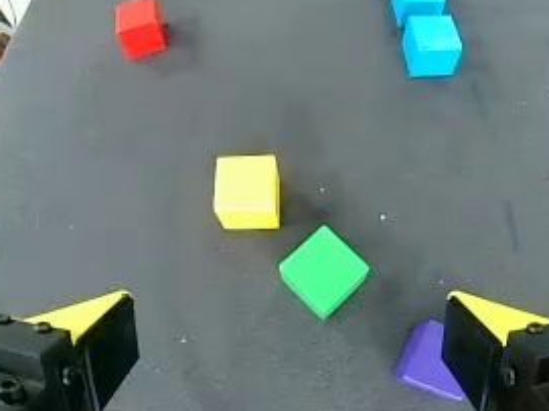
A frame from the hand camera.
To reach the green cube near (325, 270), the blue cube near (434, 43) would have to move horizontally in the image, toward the left.
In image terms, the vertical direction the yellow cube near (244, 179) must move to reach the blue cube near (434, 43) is up.
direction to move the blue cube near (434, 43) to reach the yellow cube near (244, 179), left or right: left
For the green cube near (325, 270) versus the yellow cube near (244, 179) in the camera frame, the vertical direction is down.
